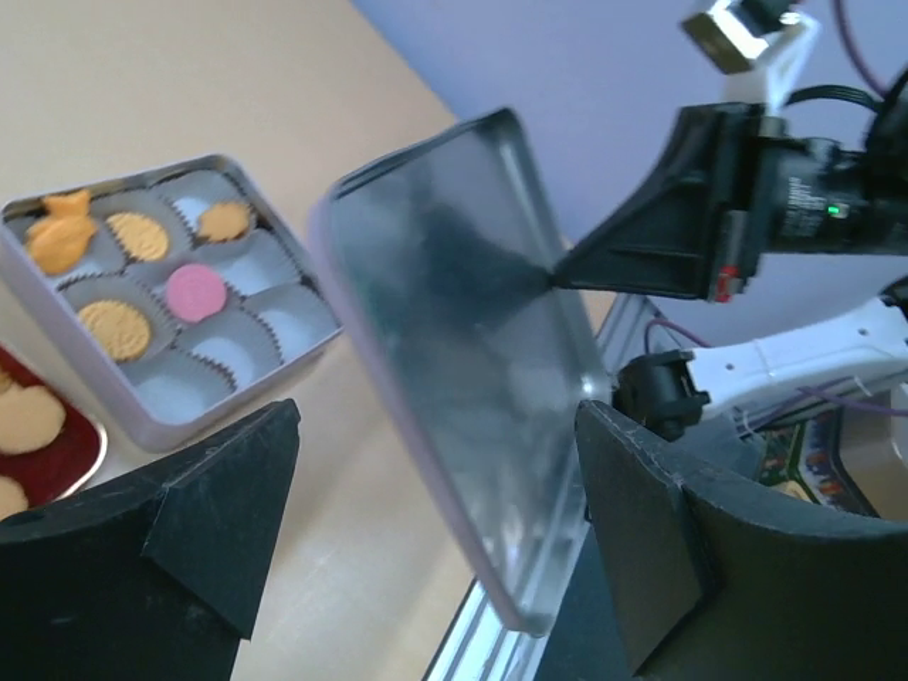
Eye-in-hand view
[request] Tell me the distance from the camera to the pink cookie. Give it in centimetres. Roughly is fine.
[reply] Roughly 42 centimeters.
[request] Quick check: width of the pink cookie, in centimetres? Roughly is fine.
[reply] Roughly 4 centimeters.
